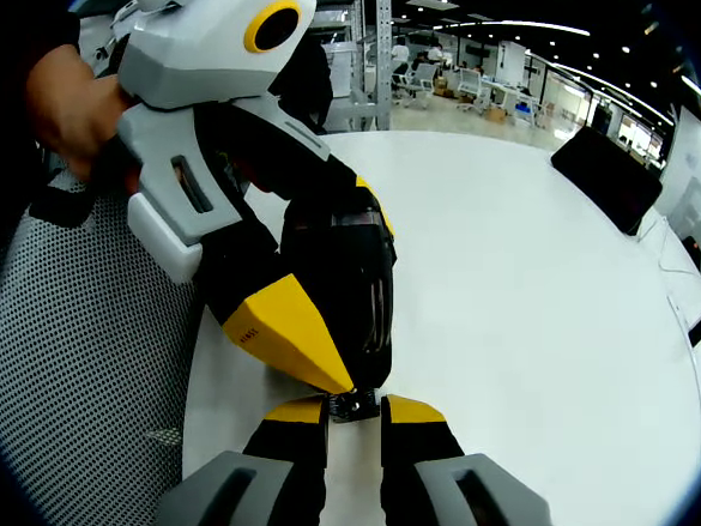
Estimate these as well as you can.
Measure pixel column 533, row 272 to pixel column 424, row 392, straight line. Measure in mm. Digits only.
149
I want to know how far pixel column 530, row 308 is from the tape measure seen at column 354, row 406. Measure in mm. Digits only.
152
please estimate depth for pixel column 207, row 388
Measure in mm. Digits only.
131
